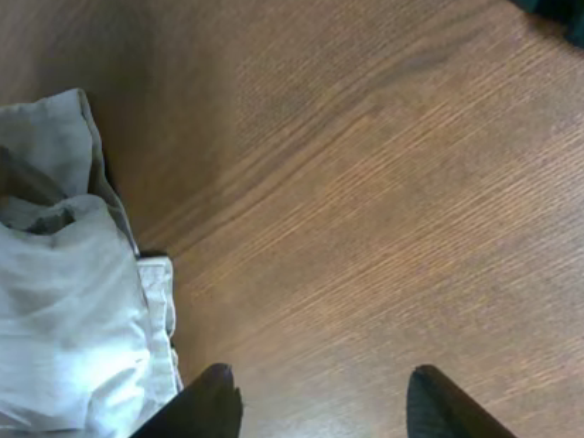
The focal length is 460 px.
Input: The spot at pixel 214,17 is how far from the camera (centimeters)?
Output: 28.3cm
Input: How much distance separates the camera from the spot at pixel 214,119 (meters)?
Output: 0.297m
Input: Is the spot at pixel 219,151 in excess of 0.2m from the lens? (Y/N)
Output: Y
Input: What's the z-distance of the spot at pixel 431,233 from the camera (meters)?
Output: 0.259m
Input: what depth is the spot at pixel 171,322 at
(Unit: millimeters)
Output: 343mm
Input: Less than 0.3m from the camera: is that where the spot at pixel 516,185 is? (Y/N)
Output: Y
